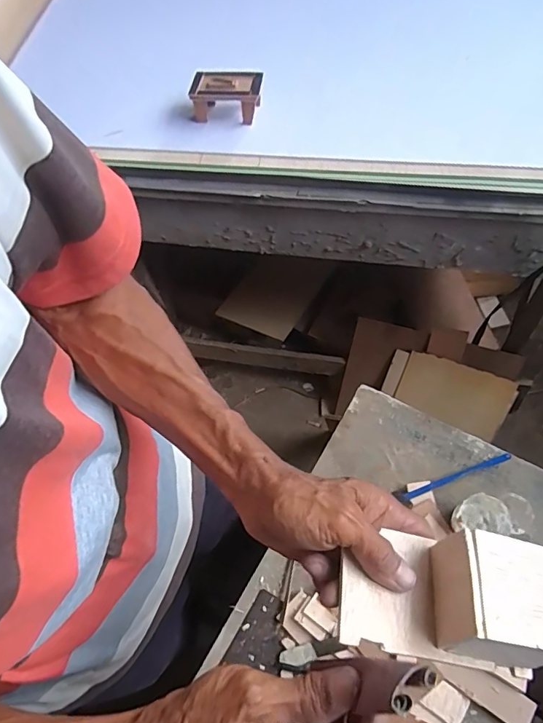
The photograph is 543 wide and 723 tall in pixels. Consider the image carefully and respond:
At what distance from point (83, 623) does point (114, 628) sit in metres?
0.048

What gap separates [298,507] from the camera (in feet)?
0.879

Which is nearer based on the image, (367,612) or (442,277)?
(367,612)

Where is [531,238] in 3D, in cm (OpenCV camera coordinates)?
(42.3, -19.8, 76.1)

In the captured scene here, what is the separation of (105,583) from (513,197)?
0.740 metres

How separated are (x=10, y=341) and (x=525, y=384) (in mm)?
1176

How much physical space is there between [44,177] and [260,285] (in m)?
1.187

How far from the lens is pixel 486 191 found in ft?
2.348

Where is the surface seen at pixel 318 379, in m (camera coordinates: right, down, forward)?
(0.139, 0.056, 1.348)

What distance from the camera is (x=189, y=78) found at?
1.694 m

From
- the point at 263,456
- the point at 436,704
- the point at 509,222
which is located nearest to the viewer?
the point at 263,456

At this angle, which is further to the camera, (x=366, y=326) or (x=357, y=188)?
(x=366, y=326)

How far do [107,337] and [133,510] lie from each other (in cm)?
14.1

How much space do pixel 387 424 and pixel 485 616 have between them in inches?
18.66

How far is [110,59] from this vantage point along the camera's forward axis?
1692mm

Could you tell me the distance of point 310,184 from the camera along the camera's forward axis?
0.756 metres

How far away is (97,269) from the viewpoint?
316mm

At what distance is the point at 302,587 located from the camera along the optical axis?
0.592 m

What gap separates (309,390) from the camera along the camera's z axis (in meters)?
1.370

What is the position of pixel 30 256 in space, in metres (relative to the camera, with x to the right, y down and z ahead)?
(-0.140, -0.060, 0.285)

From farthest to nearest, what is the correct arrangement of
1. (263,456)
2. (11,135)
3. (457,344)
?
(457,344), (263,456), (11,135)

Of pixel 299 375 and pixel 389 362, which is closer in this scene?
pixel 389 362

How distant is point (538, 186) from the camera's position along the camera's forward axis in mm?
700
